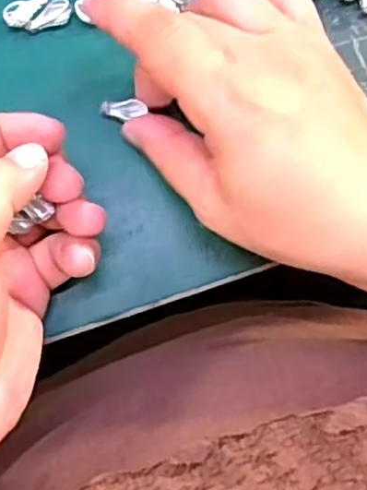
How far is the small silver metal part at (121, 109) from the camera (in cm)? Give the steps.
Edges: (101, 114), (148, 108)
Real size: about 2.0 cm
Apparent size = sqrt((148 - 101)^2 + (114 - 108)^2) = 47 px
Focal length: about 650 px
Depth = focal length * real size / apparent size = 650 * 2.0 / 47 = 27.7 cm
